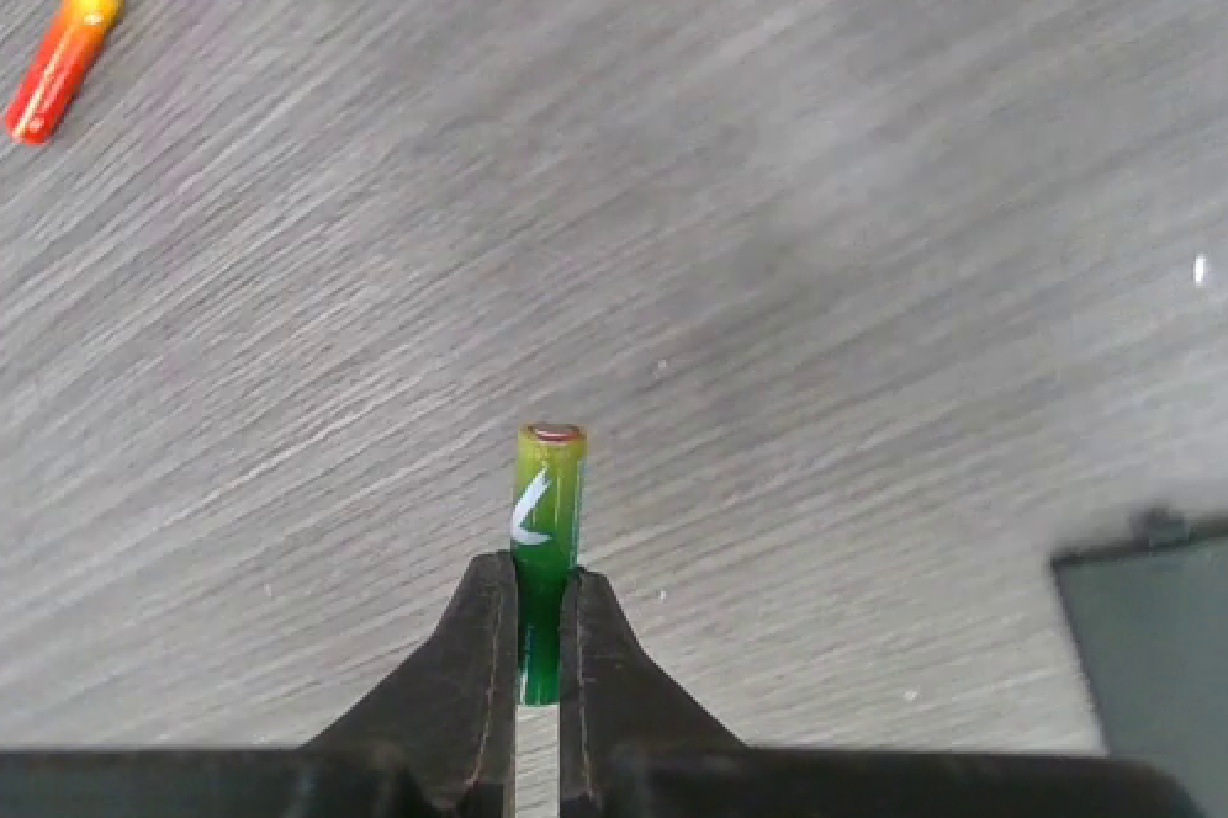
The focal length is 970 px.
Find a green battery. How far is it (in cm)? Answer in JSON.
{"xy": [548, 471], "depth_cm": 13.5}
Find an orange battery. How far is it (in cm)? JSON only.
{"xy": [90, 8], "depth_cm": 21.5}
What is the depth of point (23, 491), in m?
0.272
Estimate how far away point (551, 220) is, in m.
0.194
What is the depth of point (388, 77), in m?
0.200
